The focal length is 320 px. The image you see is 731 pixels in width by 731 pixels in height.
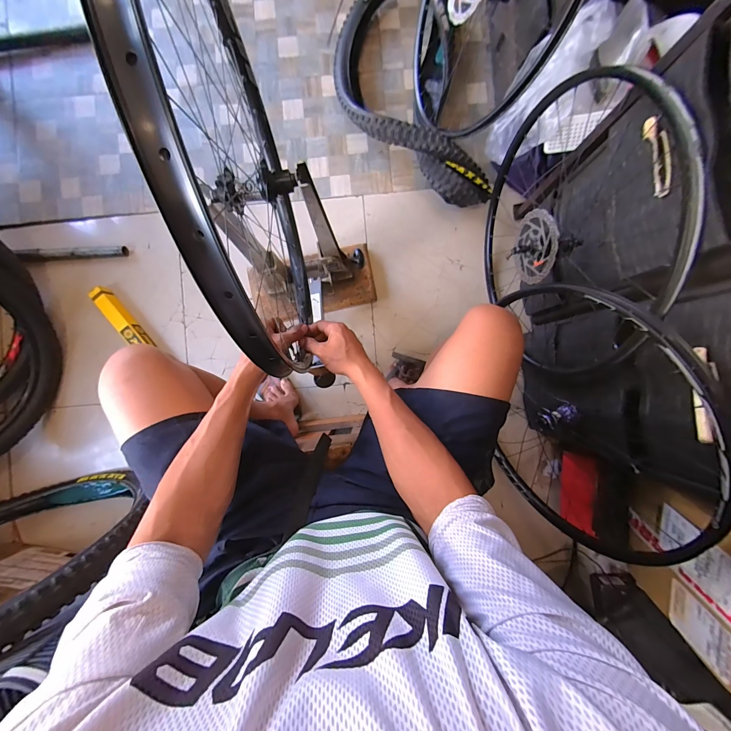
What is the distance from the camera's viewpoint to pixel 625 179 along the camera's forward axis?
0.556m

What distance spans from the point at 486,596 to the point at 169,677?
0.241 m

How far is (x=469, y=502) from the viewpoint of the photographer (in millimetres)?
366

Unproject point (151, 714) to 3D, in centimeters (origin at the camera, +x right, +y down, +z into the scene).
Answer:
(-13.4, 21.9, 20.0)

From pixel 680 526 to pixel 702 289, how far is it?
432 millimetres

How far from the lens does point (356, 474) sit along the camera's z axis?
1.680 ft

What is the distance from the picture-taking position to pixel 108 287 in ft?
3.406

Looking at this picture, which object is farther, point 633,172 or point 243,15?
point 243,15

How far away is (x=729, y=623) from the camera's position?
0.514 meters

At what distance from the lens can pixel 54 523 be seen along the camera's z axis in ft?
3.466

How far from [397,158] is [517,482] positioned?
1.054 metres

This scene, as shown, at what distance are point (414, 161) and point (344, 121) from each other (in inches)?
10.39

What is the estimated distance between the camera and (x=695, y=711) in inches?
24.36

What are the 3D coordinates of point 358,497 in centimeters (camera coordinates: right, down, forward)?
(-1.0, 19.5, 47.2)

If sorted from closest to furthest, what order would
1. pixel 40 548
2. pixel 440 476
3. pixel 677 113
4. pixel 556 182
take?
pixel 440 476 < pixel 677 113 < pixel 556 182 < pixel 40 548

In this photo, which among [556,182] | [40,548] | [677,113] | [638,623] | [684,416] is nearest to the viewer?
[677,113]

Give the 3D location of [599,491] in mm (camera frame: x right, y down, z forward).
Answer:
(586, 316, 799)

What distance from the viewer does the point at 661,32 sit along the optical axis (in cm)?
68.8

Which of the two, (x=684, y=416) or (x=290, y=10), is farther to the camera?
(x=290, y=10)

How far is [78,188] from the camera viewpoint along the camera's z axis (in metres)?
1.066

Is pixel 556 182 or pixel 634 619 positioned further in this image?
pixel 556 182

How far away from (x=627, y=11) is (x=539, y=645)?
3.582 feet

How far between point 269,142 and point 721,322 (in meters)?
0.866
